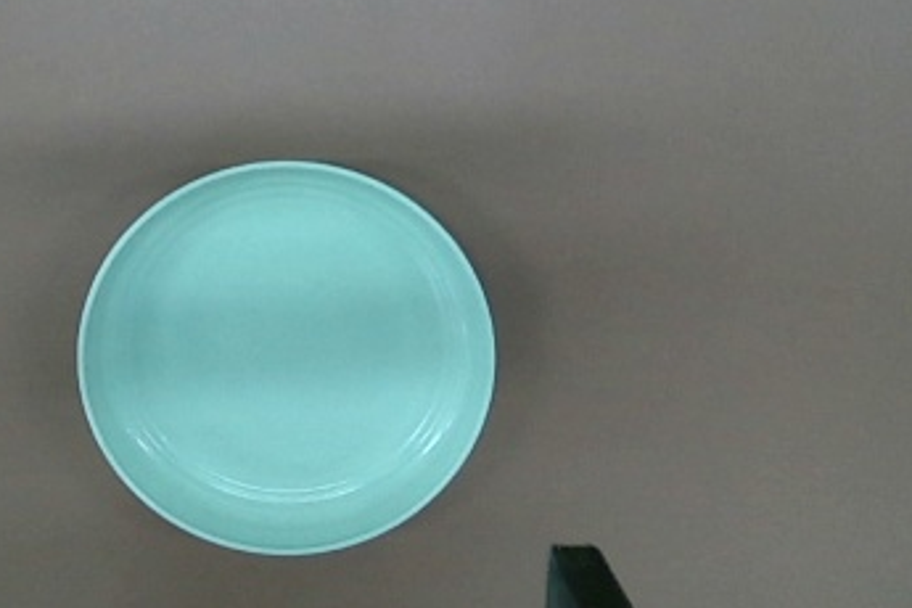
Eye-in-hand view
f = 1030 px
- What would you say the width of the glossy round green plate is?
A: 19.5 cm
B: 29.2 cm
C: 43.6 cm
- A
- How far is the glossy round green plate from me, looking through this camera?
A: 22.9 cm
B: 50.2 cm
- B
